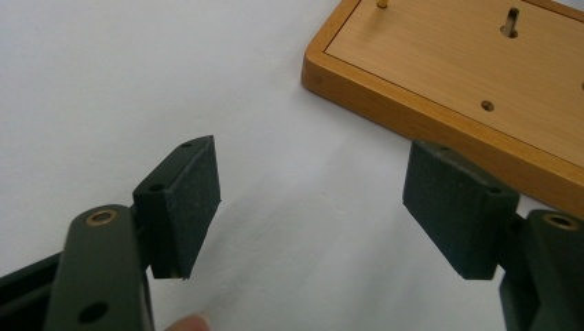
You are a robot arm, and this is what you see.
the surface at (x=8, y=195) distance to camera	11.9 cm.
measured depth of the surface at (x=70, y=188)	12.2 cm.
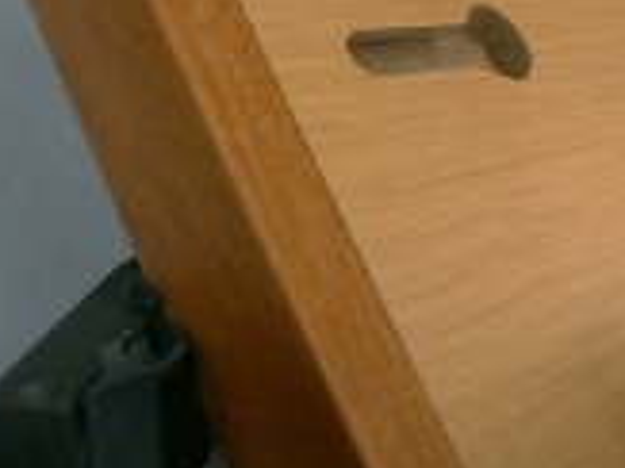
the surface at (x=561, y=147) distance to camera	8.6 cm.
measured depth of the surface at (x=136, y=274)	7.9 cm.
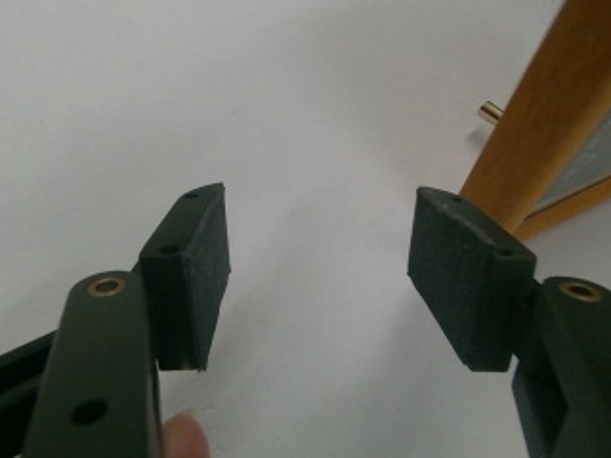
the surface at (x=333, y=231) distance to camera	16.1 cm.
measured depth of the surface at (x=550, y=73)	11.2 cm.
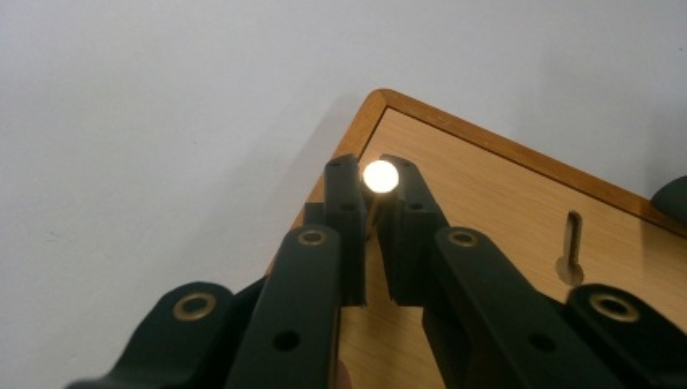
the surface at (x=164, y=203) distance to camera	12.0 cm.
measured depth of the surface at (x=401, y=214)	8.2 cm.
